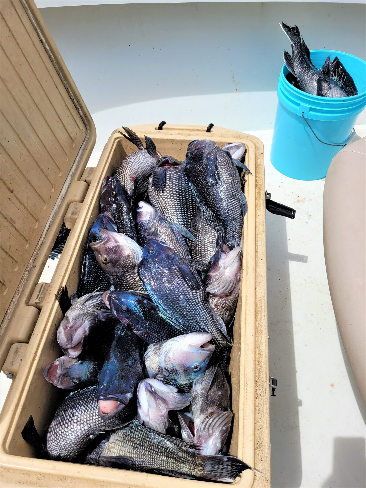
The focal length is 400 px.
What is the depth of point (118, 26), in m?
1.517
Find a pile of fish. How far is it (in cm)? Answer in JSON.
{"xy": [153, 320], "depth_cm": 83.0}
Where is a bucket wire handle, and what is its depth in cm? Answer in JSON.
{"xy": [317, 137], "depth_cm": 138.3}
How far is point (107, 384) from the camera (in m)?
0.749
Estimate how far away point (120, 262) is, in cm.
90.9
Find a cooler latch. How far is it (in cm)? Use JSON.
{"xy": [278, 207], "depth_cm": 104.9}
